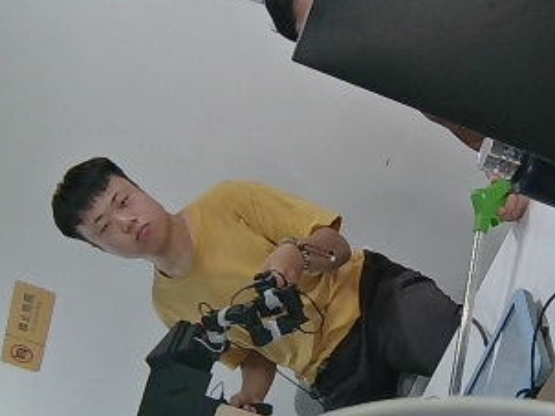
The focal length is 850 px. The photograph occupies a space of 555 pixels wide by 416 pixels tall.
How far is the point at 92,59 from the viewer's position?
282.3cm

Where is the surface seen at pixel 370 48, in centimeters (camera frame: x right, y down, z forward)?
(8.3, -14.1, 75.6)

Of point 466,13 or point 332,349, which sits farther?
point 332,349

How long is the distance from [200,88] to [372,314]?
110.8 cm

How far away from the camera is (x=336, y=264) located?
2102mm

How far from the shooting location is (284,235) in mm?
2141

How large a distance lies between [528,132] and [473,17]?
11.7 cm

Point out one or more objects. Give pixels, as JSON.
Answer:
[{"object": "person", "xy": [222, 273]}]

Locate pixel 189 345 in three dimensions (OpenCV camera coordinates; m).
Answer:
(-0.170, 0.268, 1.675)

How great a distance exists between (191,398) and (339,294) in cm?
53.3

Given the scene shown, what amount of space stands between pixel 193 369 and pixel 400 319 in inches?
20.51

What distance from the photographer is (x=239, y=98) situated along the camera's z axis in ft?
9.209

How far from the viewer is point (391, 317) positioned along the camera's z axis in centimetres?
197.7

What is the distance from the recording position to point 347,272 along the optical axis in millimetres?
2134

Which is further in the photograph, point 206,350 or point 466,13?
point 206,350

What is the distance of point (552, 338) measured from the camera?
1.125 metres

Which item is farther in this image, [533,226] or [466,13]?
[533,226]

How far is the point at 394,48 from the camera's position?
0.755 meters
